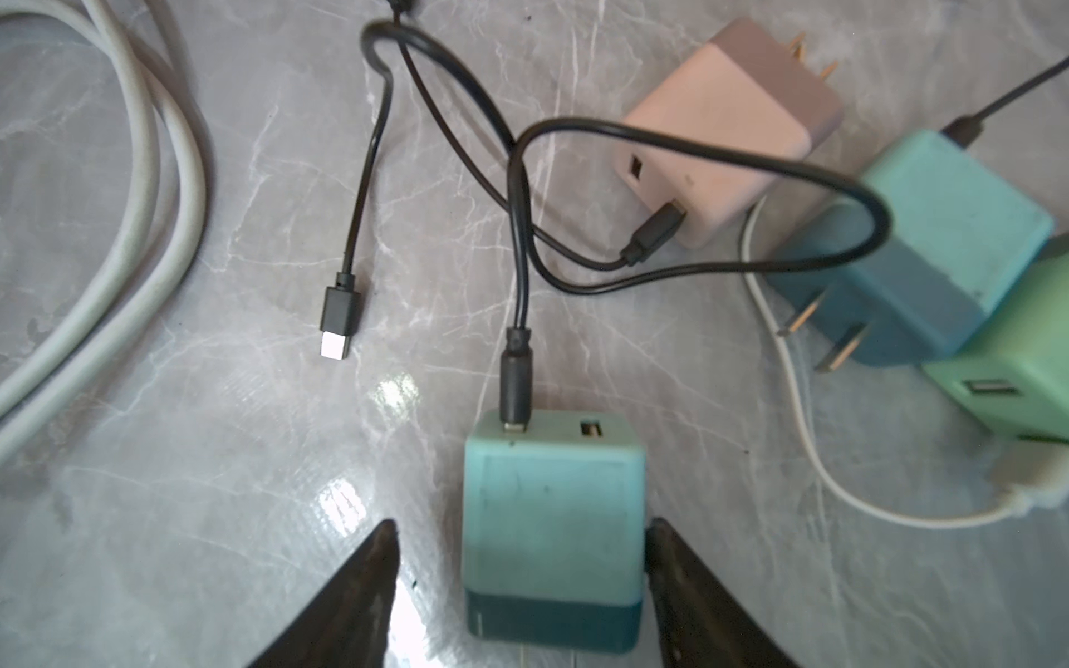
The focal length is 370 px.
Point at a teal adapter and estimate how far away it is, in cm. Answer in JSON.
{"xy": [554, 481], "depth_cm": 8.5}
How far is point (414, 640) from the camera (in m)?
0.108
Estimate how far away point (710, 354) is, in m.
0.116
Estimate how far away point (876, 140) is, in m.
0.124
